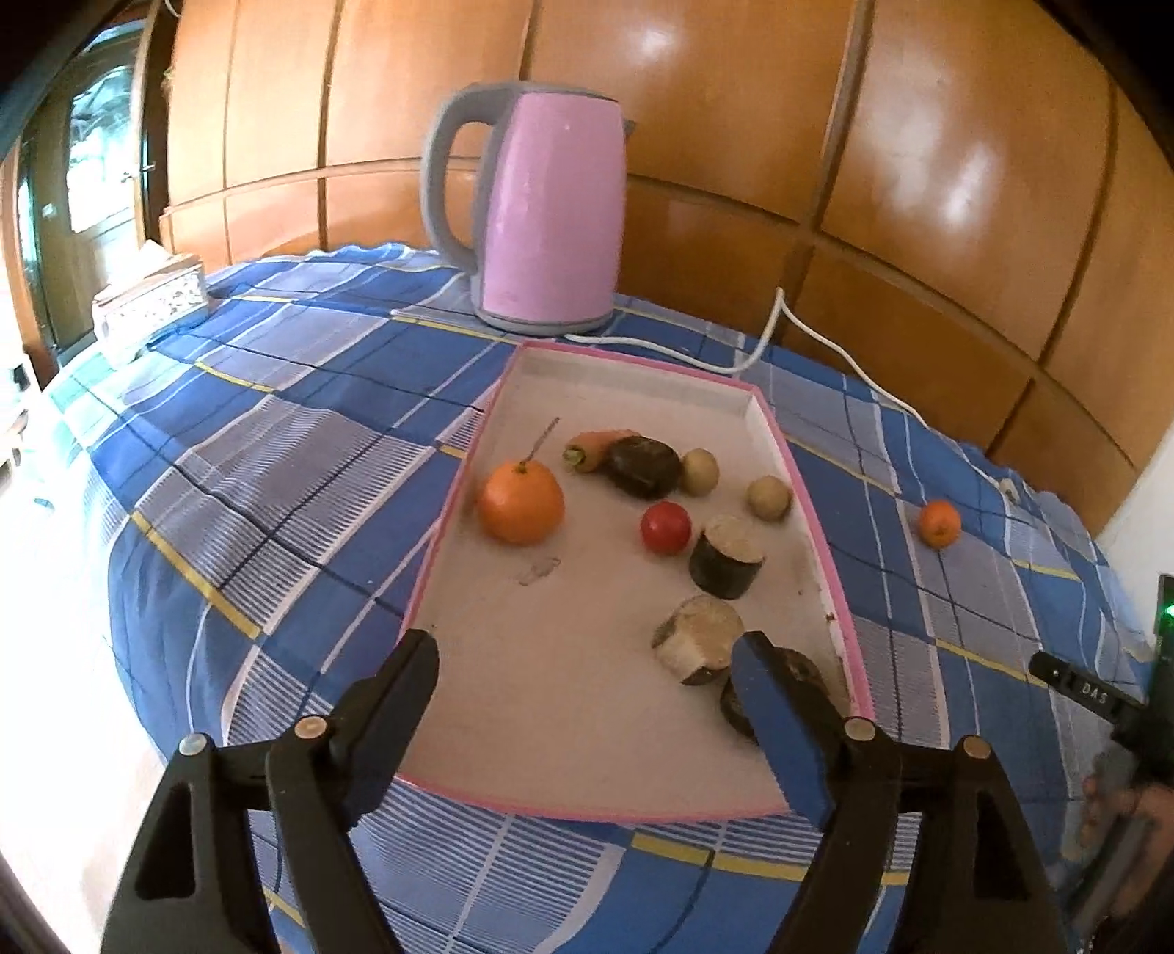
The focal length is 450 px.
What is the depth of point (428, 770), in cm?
13.4
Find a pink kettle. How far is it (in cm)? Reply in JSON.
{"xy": [540, 263], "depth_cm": 34.0}
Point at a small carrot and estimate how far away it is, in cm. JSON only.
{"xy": [585, 452], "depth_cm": 24.4}
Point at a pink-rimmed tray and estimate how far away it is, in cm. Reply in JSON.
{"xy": [556, 713], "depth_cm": 15.8}
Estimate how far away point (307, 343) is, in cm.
34.8
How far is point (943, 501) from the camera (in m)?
0.27
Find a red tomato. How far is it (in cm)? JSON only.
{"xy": [666, 528], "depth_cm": 20.8}
